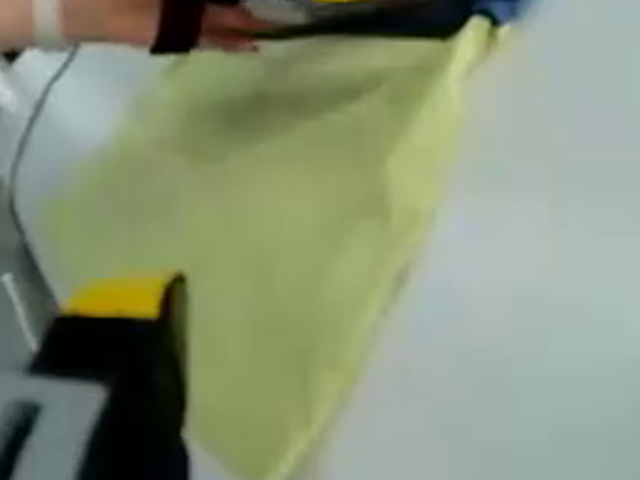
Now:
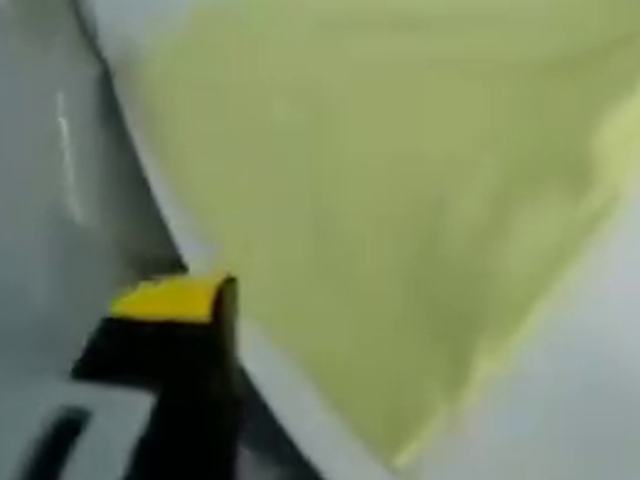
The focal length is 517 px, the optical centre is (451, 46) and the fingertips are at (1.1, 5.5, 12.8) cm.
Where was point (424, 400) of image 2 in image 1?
[284, 428]
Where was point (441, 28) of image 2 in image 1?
[265, 122]
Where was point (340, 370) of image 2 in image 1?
[216, 419]
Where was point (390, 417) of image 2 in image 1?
[259, 450]
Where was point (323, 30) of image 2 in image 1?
[176, 152]
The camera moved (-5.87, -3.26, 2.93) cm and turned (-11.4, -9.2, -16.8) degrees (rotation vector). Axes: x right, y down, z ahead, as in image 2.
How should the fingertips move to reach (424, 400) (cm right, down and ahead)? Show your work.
In image 1: (284, 428)
Lens distortion: large, but it has little effect on this depth
Corrected for the turn = (284, 428) rotated by (11.4, 9.2, 16.8) degrees = (310, 234)
Parallax in y = 234 - 400 = -166 px
Pixels from centre = 234 - 46 = 188 px
Depth = (focal length · move down - pixels from centre · move ahead) / parallax = (517 · (-3.26) - 188 · 2.93) / (-166) = (-1685.42 - 550.84) / (-166) = -2236.26 / (-166) = 13.5 cm
Right of the camera ≈ -0.9 cm
Down from the camera ≈ 11.1 cm
From the fingertips = (right, down, depth) - fingertips = (-0.9, 11.1, 13.5) - (1.1, 5.5, 12.8) = (-2.0, 5.6, 0.7) cm
Would the fingertips close on that exact spot? no
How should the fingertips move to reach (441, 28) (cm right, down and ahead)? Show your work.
In image 1: (265, 122)
Lens distortion: too large to triangulate
Depth ≈ 29.0 cm
Right of the camera = (x - centre x) · depth / focal length = (441 - 451) · 29.0 / 517 = -0.6 cm
Down from the camera = (y - centre y) · depth / focal length = (28 - 46) · 29.0 / 517 = -1.0 cm
From the fingertips = (right, down, depth) - fingertips = (-0.6, -1.0, 29.0) - (1.1, 5.5, 12.8) = (-1.7, -6.5, 16.2) cm
Would the fingertips close on that exact spot? no
